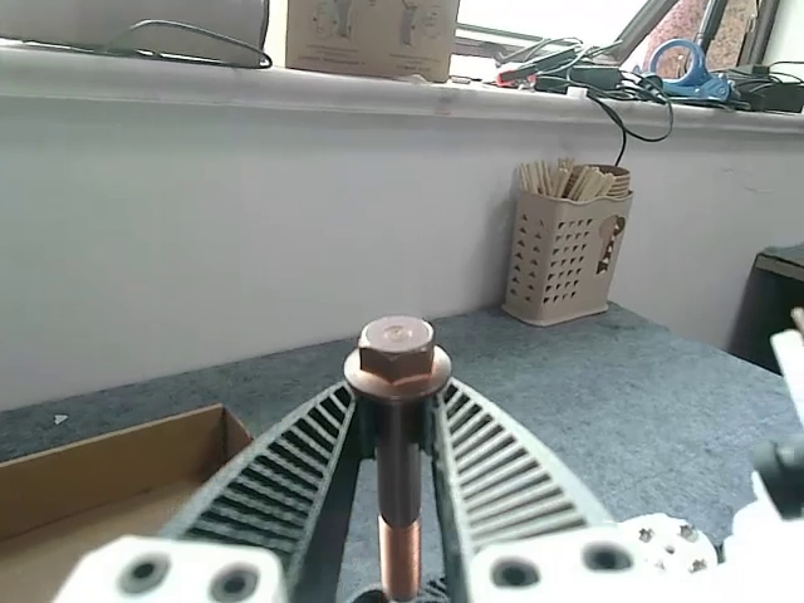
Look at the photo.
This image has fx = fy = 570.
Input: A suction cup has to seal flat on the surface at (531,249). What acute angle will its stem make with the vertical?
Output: about 88°
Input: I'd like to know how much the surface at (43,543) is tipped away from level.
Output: about 1°
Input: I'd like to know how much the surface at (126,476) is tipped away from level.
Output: about 90°
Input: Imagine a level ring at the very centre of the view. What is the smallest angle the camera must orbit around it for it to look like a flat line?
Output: about 23°
